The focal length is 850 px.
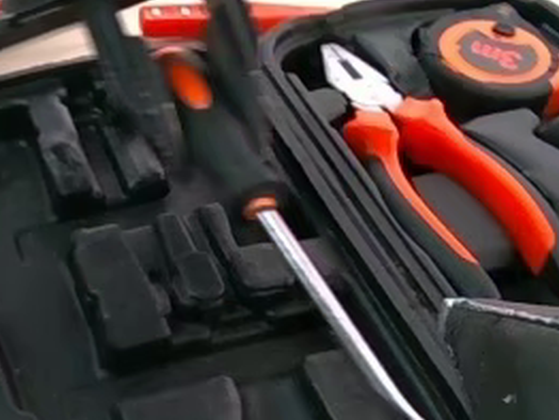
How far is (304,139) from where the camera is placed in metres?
0.325

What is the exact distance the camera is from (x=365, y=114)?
0.337 m

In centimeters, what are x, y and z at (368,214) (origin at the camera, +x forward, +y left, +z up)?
(29.6, -2.9, -0.2)

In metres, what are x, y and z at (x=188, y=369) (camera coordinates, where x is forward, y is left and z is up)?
(0.264, 0.028, -0.050)

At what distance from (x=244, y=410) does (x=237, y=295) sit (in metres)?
0.040

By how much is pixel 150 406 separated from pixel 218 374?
0.032m

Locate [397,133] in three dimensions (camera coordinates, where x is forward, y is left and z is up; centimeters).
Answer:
(32.8, -4.2, 2.7)

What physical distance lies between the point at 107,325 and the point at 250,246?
5.9 cm

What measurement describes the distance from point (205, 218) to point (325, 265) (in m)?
0.046

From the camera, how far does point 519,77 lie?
14.29 inches

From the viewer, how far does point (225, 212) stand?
301mm

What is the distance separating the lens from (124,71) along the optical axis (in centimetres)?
28.4

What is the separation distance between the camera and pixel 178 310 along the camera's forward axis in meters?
0.269

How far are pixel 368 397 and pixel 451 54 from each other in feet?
0.554

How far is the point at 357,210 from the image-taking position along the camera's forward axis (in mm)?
300

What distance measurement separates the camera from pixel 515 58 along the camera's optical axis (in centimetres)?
37.2

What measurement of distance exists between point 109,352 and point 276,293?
5.7 cm

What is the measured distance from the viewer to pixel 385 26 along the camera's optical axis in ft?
1.279
